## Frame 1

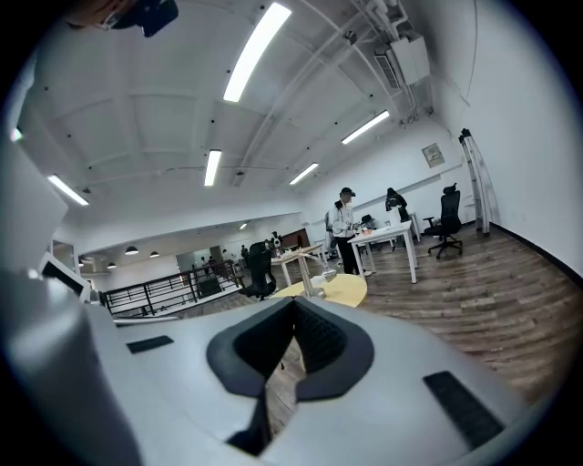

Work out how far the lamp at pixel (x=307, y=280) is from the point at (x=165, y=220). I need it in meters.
About 4.47 m.
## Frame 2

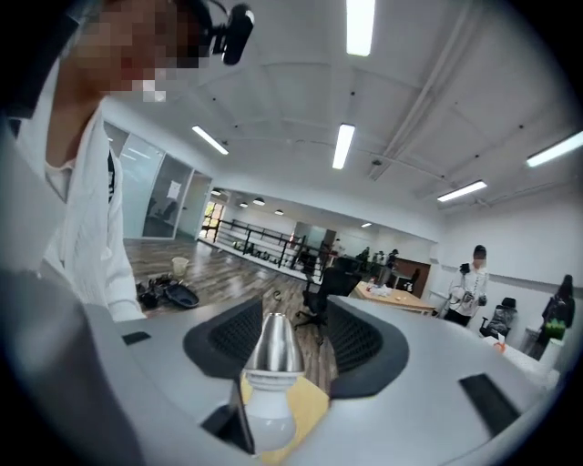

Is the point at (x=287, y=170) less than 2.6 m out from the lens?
No.
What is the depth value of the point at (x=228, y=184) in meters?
About 4.79 m.
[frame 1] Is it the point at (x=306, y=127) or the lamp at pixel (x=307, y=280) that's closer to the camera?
The lamp at pixel (x=307, y=280).
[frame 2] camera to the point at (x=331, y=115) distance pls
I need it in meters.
About 2.28 m.
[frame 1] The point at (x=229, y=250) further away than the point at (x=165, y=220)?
Yes.
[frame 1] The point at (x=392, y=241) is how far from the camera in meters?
About 3.33 m.
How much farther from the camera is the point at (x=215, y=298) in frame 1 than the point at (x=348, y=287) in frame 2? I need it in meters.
1.90 m.
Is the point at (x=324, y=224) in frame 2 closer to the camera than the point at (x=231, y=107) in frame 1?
No.
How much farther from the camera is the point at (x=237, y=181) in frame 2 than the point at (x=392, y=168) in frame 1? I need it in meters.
1.43 m.
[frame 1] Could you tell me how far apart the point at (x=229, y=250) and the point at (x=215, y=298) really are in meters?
About 2.29 m.
